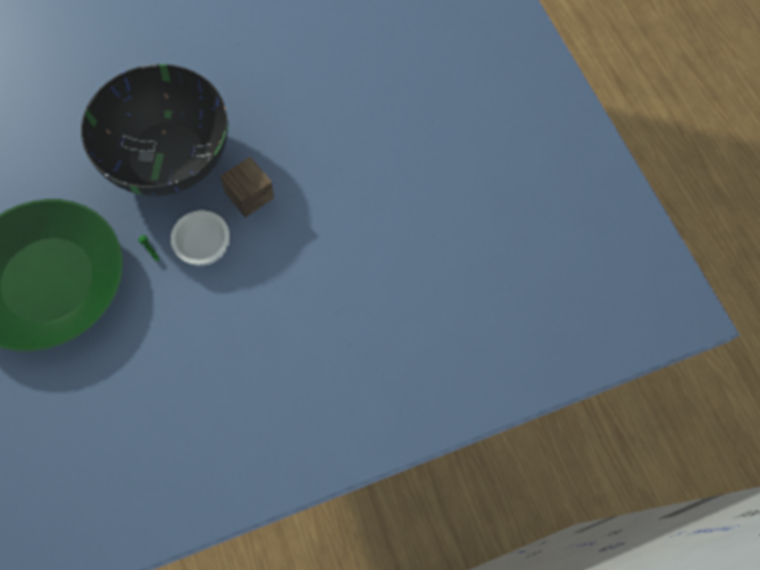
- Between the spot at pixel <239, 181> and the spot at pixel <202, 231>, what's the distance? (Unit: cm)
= 6.3
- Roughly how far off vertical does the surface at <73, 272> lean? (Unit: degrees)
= 90
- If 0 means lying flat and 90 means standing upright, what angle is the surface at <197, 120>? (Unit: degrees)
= 43
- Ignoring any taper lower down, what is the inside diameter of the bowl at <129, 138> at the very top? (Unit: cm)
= 13.6
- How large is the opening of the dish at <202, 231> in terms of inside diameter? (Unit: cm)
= 4.7
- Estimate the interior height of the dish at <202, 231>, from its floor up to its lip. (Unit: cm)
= 1.6
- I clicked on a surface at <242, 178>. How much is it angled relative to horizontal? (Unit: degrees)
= 0
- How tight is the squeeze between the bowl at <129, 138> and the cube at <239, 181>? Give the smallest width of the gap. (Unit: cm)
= 0.9
